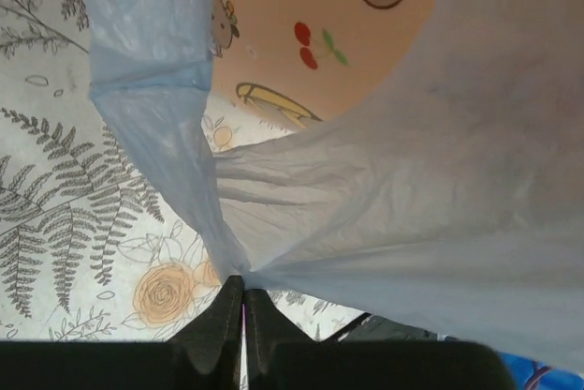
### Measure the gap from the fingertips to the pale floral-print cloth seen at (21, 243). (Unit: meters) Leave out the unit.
0.107

